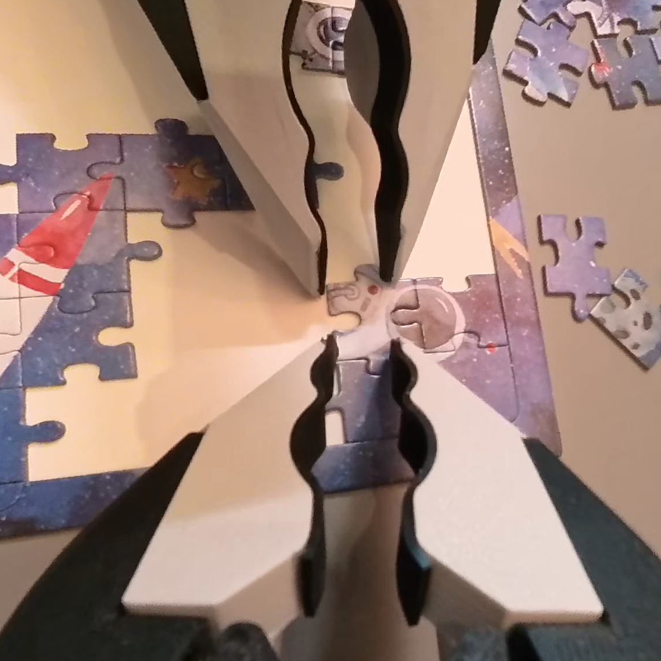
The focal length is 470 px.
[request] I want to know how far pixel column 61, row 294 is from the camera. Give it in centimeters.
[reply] 15.5
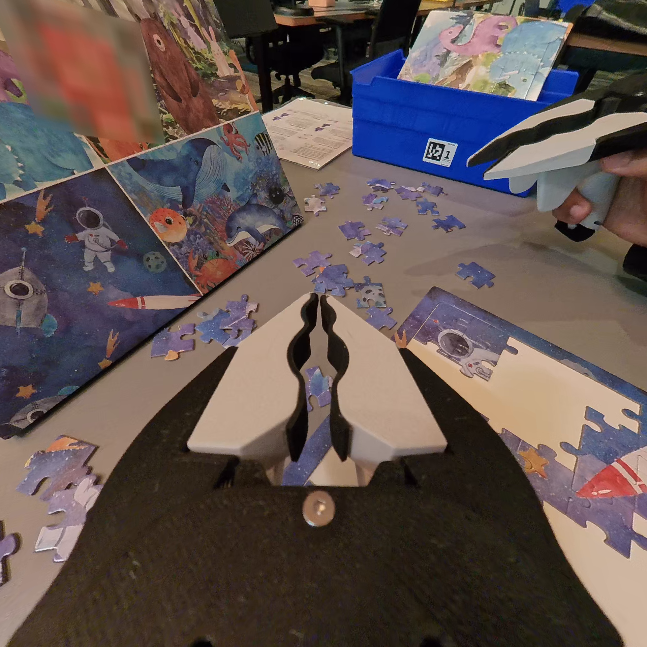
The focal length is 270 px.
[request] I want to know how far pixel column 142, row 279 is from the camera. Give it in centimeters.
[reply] 20.9
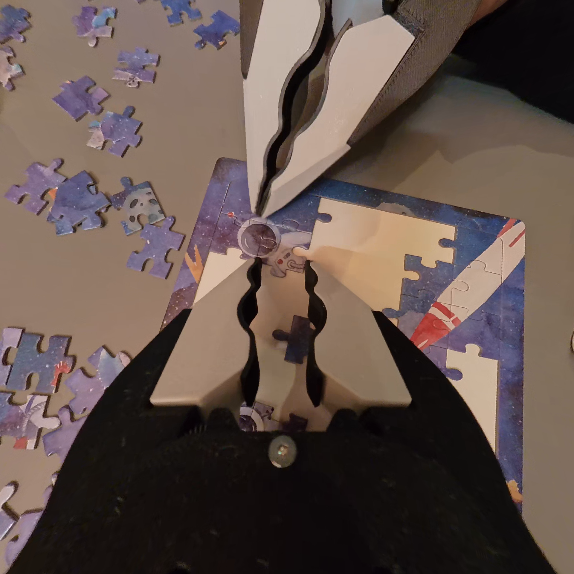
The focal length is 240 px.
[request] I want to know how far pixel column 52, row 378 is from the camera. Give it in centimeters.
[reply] 13.8
